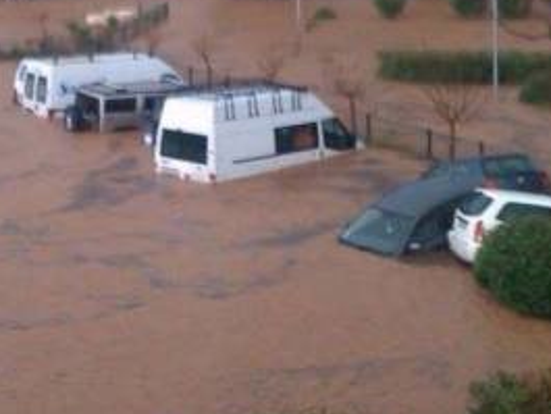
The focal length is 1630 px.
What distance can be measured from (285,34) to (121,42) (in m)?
5.71

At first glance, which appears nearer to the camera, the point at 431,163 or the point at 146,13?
the point at 431,163

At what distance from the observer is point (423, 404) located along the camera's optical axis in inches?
548

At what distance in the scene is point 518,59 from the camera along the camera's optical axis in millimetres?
34623

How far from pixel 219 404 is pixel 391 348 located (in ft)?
7.63

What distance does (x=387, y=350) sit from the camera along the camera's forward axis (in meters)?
15.6

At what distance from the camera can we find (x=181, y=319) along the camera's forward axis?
16659mm

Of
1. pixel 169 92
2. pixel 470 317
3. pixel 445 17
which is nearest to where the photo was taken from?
pixel 470 317

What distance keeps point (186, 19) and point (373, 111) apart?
21.4 metres

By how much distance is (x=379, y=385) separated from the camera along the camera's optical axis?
14483 millimetres

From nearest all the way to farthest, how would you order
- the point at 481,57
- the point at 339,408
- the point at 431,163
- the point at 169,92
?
the point at 339,408, the point at 431,163, the point at 169,92, the point at 481,57

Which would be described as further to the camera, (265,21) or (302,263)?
(265,21)

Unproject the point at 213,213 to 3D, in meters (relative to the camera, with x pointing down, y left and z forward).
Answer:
(0.08, 0.83, 21.85)

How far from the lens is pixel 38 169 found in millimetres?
25678

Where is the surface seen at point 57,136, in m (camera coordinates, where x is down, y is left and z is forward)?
(-1.25, 3.85, 28.66)

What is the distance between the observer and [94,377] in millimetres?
14769

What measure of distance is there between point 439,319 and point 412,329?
1.54 feet

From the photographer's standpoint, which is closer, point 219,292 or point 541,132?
point 219,292

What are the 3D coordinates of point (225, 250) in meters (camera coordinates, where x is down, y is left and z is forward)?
(0.53, 0.60, 19.74)

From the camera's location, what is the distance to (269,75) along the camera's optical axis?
33.4 metres

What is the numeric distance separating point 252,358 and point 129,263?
4359 mm

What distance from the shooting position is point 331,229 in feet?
68.1

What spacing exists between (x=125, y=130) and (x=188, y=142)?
5058 mm
